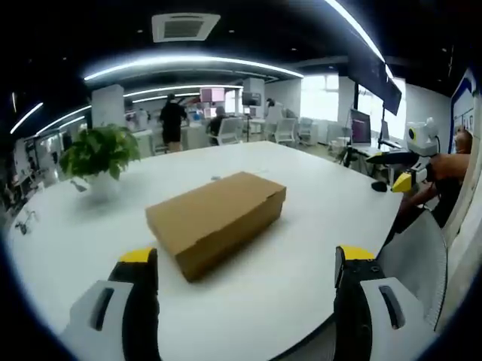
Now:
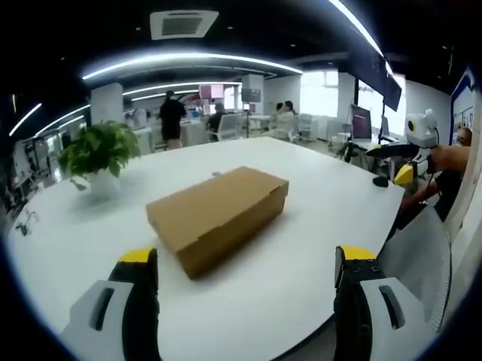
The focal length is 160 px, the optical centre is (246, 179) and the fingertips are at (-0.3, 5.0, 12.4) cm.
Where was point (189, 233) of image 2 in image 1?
[187, 236]
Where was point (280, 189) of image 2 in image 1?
[277, 194]
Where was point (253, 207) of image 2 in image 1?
[250, 212]
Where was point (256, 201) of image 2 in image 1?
[253, 207]
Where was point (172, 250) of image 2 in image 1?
[171, 254]
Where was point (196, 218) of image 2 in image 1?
[194, 222]
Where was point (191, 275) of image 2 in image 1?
[190, 278]
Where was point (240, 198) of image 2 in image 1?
[238, 204]
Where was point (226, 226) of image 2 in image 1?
[224, 230]
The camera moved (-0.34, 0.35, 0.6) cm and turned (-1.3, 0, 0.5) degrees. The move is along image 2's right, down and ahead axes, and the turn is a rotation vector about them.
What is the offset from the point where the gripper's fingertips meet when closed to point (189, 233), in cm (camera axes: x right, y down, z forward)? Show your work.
Same point in image 1: (187, 236)
Lens distortion: small
Without the rotation = (187, 236) rotated by (1.3, 0, -0.5) degrees = (188, 232)
Parallax in x = 188 - 189 = -1 px, too small to triangulate
Depth: about 22.2 cm
Right of the camera: about -8.8 cm
Down from the camera: about 8.3 cm
Offset = (right, down, depth) - fingertips = (-8.8, 8.3, 22.2) - (-0.3, 5.0, 12.4) = (-8.5, 3.3, 9.8) cm
Would the fingertips close on that exact spot? no
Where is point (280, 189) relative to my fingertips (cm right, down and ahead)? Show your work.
Same point in image 1: (277, 194)
Lens distortion: small
Without the rotation = (277, 194) rotated by (1.3, 0, -0.5) degrees = (277, 190)
Parallax in x = 277 - 280 = -3 px, too small to triangulate
Depth: about 36.4 cm
Right of the camera = (x - centre x) * depth / focal length = (280 - 246) * 36.4 / 160 = 7.7 cm
Down from the camera = (y - centre y) * depth / focal length = (189 - 179) * 36.4 / 160 = 2.3 cm
Offset = (right, down, depth) - fingertips = (7.7, 2.3, 36.4) - (-0.3, 5.0, 12.4) = (8.0, -2.7, 24.0) cm
Would the fingertips close on that exact spot? no
